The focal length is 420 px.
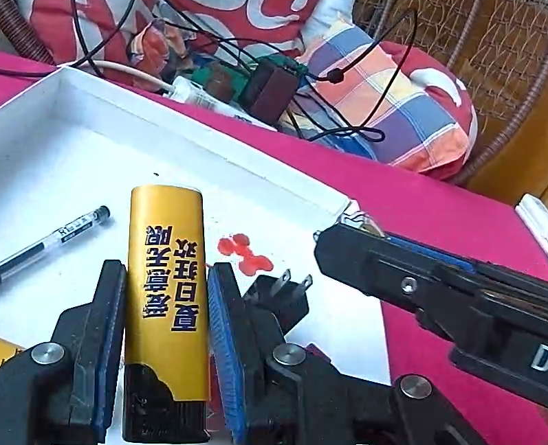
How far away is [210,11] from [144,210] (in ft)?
2.284

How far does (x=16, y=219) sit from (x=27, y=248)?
0.028 m

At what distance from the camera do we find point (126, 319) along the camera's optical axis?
10.9cm

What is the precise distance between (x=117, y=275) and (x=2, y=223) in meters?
0.131

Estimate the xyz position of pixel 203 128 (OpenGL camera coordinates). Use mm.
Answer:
(-51, 69, -302)

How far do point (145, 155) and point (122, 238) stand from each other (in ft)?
0.300

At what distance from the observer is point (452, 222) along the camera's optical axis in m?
0.512

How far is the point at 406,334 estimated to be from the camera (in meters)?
0.312

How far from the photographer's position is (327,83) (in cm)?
69.4

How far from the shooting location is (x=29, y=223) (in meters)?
0.205

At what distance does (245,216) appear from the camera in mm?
312

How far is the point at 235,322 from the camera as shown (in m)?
0.098

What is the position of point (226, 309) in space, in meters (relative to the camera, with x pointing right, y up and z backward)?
(-0.011, -0.021, -0.103)

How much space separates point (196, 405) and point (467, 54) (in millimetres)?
869

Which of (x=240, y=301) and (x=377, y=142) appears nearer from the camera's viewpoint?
(x=240, y=301)

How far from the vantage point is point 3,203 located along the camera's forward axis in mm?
202

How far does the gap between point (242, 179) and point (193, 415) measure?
23.5 centimetres

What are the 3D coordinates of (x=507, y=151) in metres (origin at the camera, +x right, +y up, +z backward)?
(0.506, 0.129, -0.794)

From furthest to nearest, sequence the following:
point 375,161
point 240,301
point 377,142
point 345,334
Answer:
point 377,142 > point 375,161 > point 345,334 > point 240,301

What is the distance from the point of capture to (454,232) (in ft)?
1.621

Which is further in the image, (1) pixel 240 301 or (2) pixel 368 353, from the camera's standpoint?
(2) pixel 368 353

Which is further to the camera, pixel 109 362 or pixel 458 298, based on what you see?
pixel 458 298

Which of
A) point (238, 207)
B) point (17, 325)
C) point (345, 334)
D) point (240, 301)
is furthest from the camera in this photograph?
point (238, 207)
